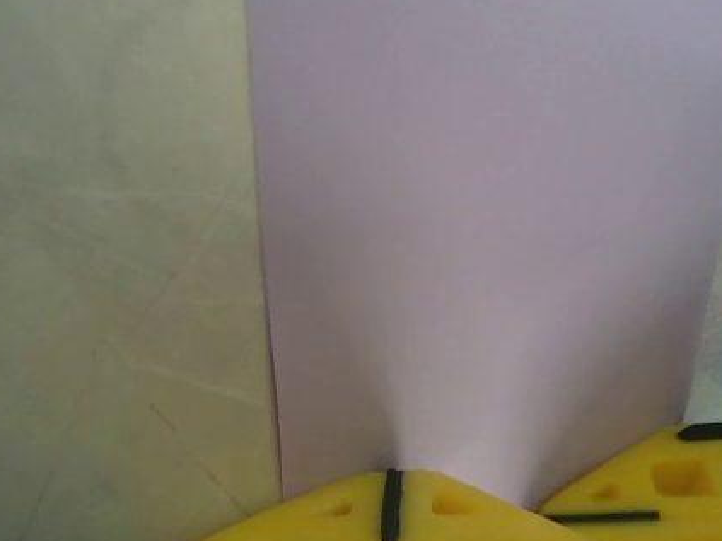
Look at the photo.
Operator: please estimate depth for the paper near (511, 151)
Use a full sentence.
Robot: From the viewpoint of this photo, the paper near (511, 151) is 0.073 metres away.
Operator: please estimate depth for pixel (91, 395)
Use a full sentence.
Robot: From the viewpoint of this photo, pixel (91, 395) is 0.052 metres away.
Operator: please estimate depth for pixel (417, 519)
Use a full sentence.
Robot: From the viewpoint of this photo, pixel (417, 519) is 0.075 metres away.
Operator: please estimate depth for pixel (560, 226)
Use a full sentence.
Robot: From the viewpoint of this photo, pixel (560, 226) is 0.084 metres away.
Operator: please estimate depth for pixel (103, 91)
Use a full sentence.
Robot: From the viewpoint of this photo, pixel (103, 91) is 0.045 metres away.
Operator: please estimate depth for pixel (687, 306)
Use a full sentence.
Robot: From the viewpoint of this photo, pixel (687, 306) is 0.118 metres away.
